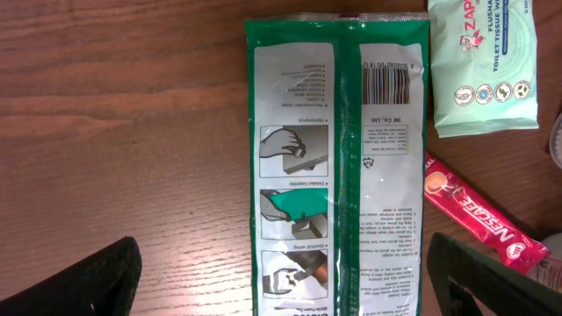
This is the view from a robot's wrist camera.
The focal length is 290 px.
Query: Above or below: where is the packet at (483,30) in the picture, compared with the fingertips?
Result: above
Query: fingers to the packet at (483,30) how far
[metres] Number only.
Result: 0.220
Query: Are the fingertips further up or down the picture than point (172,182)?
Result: down
